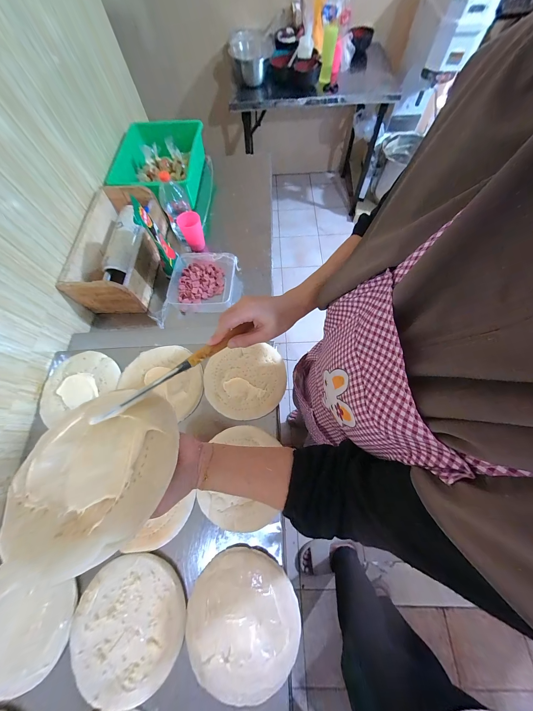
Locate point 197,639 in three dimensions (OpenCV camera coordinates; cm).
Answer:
(-12.2, 49.8, 40.2)

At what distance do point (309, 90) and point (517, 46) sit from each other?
1.63 meters

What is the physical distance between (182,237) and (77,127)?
1.621 feet

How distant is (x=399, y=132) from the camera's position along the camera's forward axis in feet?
5.24

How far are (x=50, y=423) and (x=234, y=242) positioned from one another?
64.73 inches

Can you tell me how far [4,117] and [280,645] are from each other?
1273mm

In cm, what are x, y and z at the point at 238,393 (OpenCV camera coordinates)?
(-6.5, 9.0, 54.4)

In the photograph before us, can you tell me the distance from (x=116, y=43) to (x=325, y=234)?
5.022 feet

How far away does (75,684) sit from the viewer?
0.39 m

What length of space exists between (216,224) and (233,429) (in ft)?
5.17

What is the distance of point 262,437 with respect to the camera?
0.51 meters

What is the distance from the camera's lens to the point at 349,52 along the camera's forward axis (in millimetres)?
1288

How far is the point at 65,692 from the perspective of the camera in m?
0.40

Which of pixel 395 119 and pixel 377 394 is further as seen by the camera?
pixel 395 119

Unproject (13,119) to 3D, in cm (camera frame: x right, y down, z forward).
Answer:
(-64.6, -60.0, 58.4)

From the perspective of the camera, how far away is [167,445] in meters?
0.27

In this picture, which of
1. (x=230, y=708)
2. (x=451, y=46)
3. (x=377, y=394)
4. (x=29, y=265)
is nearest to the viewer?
(x=377, y=394)

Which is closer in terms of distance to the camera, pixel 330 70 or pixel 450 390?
pixel 450 390

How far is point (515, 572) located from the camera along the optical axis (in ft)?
0.38

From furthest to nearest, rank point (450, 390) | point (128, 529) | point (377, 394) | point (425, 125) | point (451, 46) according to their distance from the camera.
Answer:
point (425, 125)
point (451, 46)
point (128, 529)
point (377, 394)
point (450, 390)

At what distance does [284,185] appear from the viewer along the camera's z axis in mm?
2007

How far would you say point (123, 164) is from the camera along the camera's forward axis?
1013 millimetres

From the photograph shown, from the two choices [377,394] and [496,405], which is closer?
[496,405]
